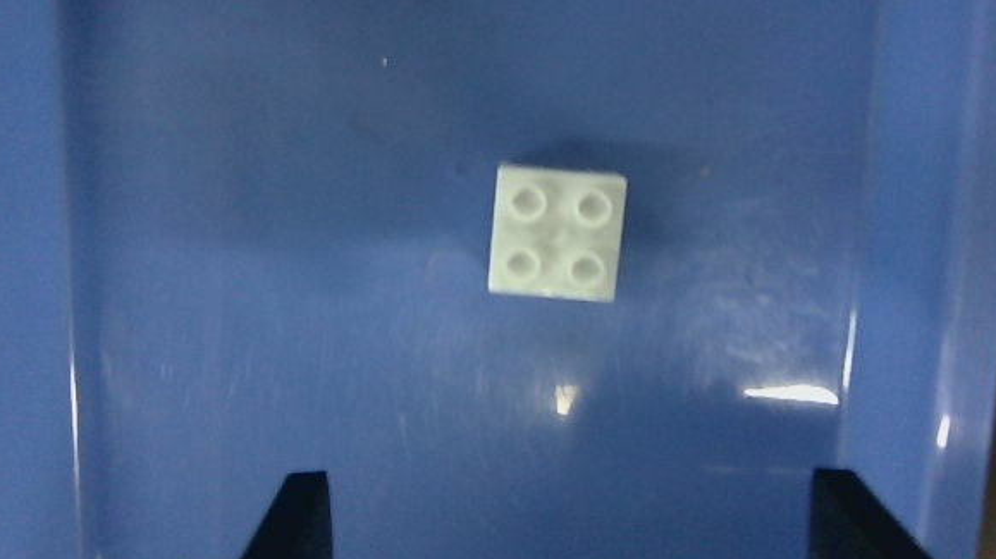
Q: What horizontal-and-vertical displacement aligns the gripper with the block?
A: You'd go 0.2 cm to the left and 4.7 cm up.
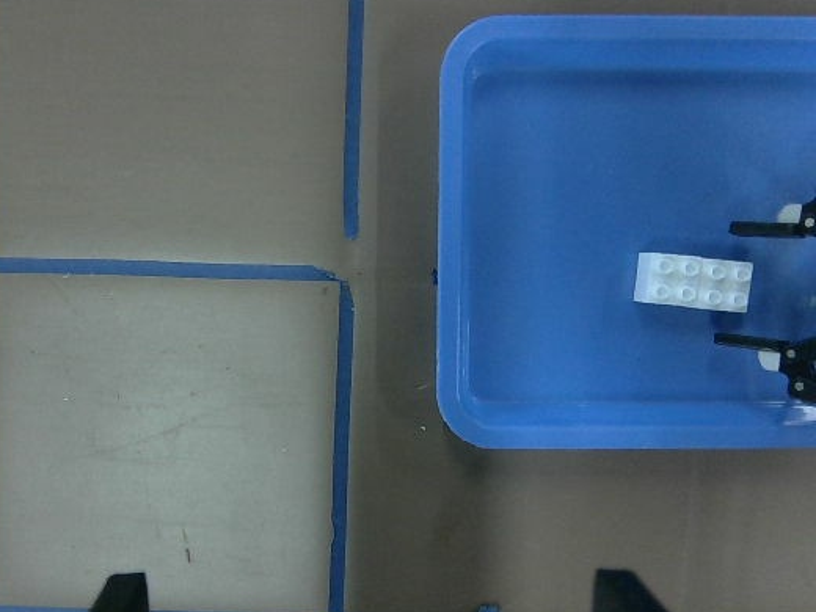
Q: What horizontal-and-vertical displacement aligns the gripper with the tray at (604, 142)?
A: You'd go 17.1 cm to the right and 13.6 cm up.
